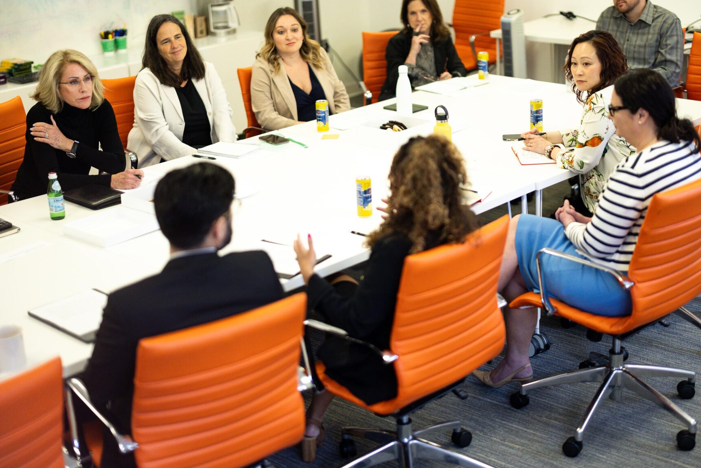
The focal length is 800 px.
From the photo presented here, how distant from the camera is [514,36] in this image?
5.83 metres

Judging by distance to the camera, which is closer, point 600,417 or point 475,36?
point 600,417

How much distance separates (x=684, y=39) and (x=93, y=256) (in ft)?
13.5

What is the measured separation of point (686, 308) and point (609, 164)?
2.64 ft

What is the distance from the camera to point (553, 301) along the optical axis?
8.99ft

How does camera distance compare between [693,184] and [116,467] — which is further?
[693,184]

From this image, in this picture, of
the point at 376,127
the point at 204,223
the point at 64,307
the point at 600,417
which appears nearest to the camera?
the point at 204,223

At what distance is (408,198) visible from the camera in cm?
218

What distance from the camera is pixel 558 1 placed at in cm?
635

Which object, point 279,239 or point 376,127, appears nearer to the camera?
point 279,239

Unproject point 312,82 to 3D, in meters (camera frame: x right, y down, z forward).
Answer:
(-0.22, -0.86, 4.54)

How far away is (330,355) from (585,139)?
1538mm

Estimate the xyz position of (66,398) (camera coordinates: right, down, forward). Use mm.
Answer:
(-727, 419, 2067)

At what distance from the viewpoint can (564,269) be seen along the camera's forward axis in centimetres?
269

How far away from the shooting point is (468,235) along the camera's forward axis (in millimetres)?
2162

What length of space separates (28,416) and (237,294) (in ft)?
1.76

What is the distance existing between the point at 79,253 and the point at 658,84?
2.02 m

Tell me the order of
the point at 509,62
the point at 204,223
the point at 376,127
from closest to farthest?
1. the point at 204,223
2. the point at 376,127
3. the point at 509,62

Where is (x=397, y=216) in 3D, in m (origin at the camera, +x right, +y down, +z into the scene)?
(0.13, -0.05, 2.21)

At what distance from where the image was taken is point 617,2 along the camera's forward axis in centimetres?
490

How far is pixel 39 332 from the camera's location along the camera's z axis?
88.3 inches

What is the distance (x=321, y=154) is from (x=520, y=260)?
117cm

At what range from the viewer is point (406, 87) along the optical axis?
161 inches
